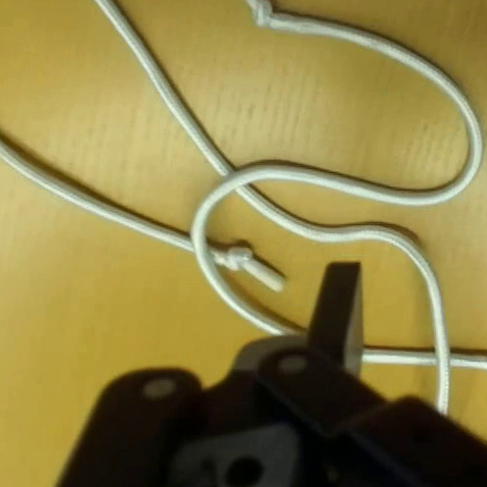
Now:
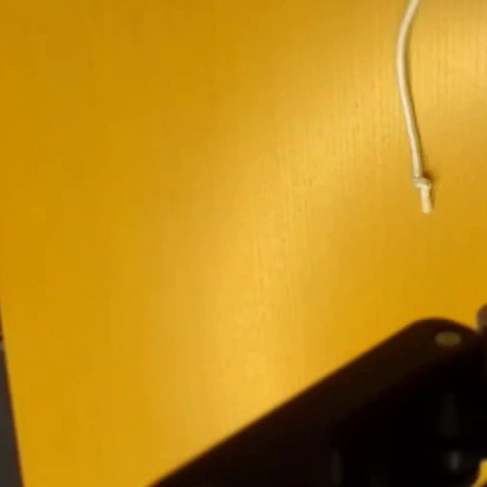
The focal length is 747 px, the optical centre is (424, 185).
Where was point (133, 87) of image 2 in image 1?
out of view
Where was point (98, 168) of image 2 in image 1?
out of view
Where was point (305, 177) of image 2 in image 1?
out of view
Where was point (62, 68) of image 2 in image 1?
out of view
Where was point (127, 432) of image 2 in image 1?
out of view
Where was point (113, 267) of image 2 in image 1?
out of view
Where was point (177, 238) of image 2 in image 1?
out of view
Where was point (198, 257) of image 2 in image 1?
out of view
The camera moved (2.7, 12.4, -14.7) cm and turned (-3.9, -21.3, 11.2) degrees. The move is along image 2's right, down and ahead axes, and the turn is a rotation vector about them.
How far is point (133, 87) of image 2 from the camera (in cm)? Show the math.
Same point in image 1: out of view, so can't triangulate
Estimated depth ≈ 56.9 cm
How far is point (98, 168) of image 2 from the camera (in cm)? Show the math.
Same point in image 1: out of view, so can't triangulate
Estimated depth ≈ 60.4 cm
